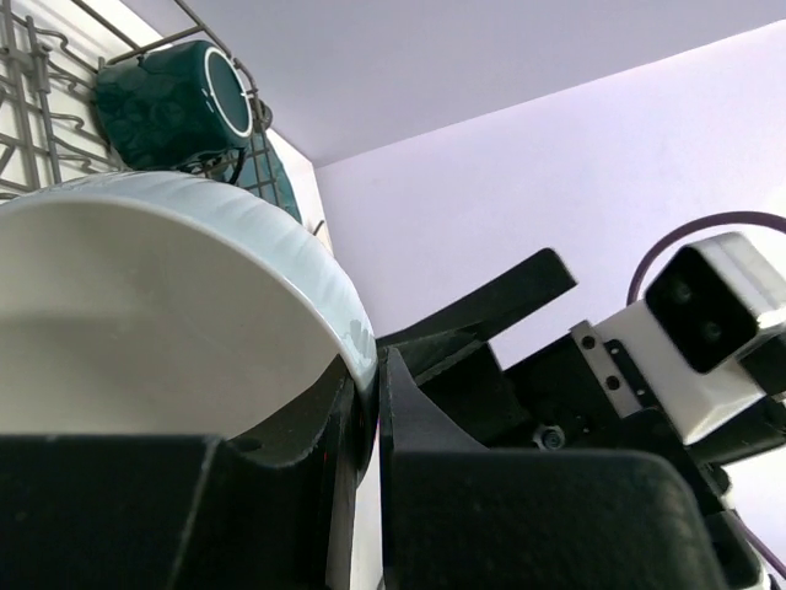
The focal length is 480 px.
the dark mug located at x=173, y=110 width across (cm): 11.0
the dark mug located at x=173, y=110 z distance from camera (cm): 34.9
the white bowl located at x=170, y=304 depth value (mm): 148
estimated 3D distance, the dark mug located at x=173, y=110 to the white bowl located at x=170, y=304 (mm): 261
